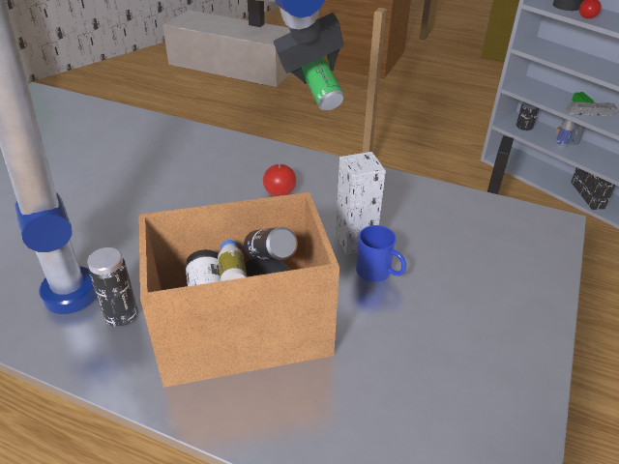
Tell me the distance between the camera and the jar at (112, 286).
100.1 cm.
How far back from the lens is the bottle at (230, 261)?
94.5 cm.
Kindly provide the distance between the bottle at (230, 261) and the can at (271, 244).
8.6 cm.
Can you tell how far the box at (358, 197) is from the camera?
113.8 cm.
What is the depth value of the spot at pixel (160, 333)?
88.8 cm.
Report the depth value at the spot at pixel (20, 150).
88.6 cm.
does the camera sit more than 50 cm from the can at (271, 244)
Yes.
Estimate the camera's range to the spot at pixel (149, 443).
166.0 cm.
